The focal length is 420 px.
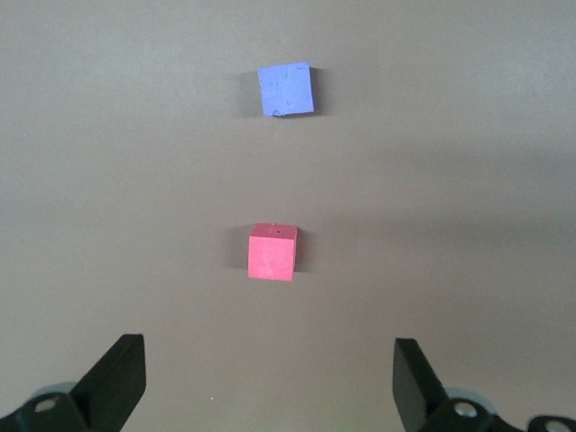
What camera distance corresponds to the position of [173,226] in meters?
0.622

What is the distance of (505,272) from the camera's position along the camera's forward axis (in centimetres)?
60.1

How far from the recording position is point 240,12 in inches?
21.17

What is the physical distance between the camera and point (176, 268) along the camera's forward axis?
2.095 feet

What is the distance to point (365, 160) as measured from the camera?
0.575m

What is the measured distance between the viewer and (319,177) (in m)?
0.586

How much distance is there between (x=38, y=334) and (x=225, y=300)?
1.036ft

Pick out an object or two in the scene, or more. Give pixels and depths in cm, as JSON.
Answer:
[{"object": "purple-blue cube", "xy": [285, 88], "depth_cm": 50.4}, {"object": "pinkish-red cube", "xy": [272, 251], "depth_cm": 56.0}]

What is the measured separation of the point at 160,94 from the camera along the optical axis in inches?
22.55

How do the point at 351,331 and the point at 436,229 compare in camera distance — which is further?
the point at 351,331

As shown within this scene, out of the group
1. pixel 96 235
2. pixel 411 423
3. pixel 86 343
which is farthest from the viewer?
pixel 86 343

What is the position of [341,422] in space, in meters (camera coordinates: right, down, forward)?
(0.086, 0.334, 0.687)

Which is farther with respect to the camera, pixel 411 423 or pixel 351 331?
pixel 351 331

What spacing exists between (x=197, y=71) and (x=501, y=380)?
0.639 m

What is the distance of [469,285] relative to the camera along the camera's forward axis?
61.0 cm

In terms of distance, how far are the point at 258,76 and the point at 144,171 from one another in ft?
0.692

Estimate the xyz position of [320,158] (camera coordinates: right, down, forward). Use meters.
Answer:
(0.045, -0.080, 0.579)

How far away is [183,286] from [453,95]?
472 mm
